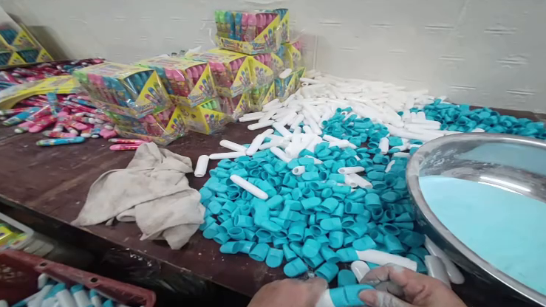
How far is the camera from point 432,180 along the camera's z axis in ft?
1.36

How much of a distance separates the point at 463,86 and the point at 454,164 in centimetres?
54.3

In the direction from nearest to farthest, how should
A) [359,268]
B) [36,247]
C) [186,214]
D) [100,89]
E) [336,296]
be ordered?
[336,296], [359,268], [186,214], [100,89], [36,247]

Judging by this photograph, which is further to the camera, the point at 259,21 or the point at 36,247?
the point at 36,247

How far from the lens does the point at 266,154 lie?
52.5 centimetres

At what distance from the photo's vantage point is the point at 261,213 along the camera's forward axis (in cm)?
37.7

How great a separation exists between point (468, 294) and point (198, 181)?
0.51 metres

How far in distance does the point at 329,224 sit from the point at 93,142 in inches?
27.07

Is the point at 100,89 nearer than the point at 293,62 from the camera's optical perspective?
Yes

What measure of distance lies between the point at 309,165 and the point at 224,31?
548 millimetres

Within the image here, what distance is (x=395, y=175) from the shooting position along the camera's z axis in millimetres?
424

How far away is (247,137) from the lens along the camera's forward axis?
2.109 feet

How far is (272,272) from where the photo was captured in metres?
0.32

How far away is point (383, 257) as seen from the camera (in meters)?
0.31

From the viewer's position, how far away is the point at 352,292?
0.23 metres

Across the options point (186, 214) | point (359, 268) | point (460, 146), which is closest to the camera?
point (359, 268)

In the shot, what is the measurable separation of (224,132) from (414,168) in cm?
49.7

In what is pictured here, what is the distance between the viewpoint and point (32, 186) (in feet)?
1.70

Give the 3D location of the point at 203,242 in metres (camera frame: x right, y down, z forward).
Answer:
(-0.110, 0.191, 0.370)

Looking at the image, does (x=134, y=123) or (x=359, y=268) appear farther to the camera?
(x=134, y=123)

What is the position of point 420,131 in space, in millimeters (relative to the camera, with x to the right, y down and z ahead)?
(398, -78, 609)

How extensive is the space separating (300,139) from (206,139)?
0.26m

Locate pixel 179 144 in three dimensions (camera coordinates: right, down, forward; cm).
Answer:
(-24.9, -3.2, 63.6)
